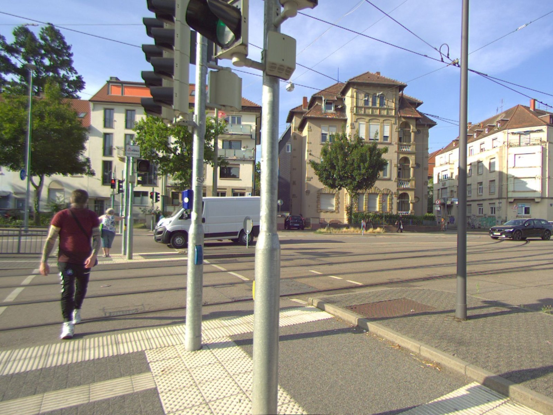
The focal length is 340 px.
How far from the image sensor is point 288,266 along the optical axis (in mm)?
9138

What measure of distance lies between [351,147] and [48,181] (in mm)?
32025

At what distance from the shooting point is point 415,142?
4026cm

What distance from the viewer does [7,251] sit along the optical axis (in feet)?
37.0

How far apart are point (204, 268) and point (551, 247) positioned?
16757mm

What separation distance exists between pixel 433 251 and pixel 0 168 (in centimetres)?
4322

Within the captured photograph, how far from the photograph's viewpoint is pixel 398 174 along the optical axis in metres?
40.3

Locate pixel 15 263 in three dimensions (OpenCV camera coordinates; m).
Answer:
(-6.51, 1.35, 8.89)

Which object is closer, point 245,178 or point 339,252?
point 339,252

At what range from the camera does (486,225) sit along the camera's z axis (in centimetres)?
5149

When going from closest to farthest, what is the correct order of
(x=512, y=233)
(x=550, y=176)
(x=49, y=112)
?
(x=512, y=233)
(x=49, y=112)
(x=550, y=176)

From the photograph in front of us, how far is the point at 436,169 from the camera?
69.1 meters

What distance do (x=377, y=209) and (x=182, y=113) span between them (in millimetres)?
36549

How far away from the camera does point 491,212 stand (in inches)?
1975

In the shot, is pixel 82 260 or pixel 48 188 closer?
pixel 82 260

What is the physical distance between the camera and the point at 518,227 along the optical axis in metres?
22.6

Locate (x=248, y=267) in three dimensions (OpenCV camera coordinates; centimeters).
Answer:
(-72, 151, 904)

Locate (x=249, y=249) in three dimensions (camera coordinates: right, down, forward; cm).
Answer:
(-90, 137, 1173)

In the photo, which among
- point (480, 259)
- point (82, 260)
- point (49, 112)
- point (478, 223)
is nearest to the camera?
point (82, 260)

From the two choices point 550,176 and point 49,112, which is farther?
point 550,176

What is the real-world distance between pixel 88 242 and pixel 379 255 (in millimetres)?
9606

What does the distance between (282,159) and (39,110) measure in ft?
138

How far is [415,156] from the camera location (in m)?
40.3
